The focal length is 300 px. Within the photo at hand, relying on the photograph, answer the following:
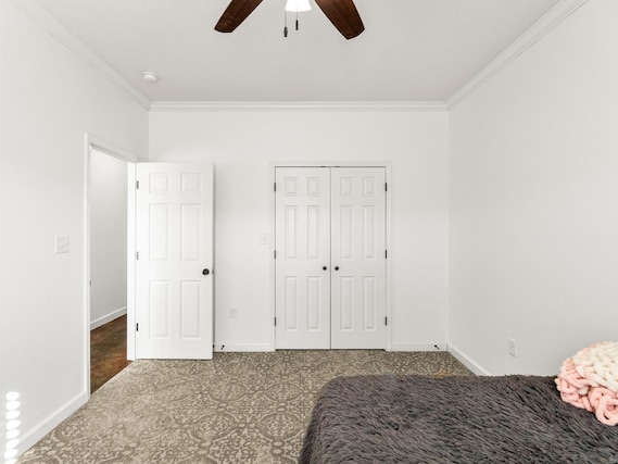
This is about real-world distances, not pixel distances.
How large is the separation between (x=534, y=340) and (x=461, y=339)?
1.04m

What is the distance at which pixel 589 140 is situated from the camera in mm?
1670

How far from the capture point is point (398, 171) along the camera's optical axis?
3313mm

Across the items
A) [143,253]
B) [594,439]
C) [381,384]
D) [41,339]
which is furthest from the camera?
[143,253]

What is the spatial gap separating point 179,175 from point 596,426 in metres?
3.32

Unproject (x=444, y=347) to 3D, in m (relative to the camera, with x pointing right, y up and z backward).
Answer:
(1.51, -1.28, -3.31)

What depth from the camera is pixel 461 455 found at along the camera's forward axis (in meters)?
0.87

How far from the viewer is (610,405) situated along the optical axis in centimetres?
102

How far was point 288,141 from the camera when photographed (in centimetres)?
328

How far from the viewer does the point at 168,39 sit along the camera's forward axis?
7.02 feet

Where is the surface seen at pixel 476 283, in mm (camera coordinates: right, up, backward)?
(1560, -477, -2780)

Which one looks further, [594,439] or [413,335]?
[413,335]

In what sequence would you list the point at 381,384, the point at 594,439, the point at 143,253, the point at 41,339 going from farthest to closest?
the point at 143,253 > the point at 41,339 > the point at 381,384 > the point at 594,439

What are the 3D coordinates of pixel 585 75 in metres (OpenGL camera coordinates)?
(1.57, 0.89, -1.69)

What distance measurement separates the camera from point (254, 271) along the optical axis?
10.8ft

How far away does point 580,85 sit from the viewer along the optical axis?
1.73 metres

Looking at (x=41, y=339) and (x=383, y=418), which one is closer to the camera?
(x=383, y=418)

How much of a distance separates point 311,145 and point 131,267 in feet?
7.59

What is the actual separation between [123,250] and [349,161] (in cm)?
371

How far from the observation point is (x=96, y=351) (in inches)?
128

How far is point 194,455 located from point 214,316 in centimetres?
160

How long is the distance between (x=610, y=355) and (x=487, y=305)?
1555mm

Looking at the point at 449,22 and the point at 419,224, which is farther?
the point at 419,224
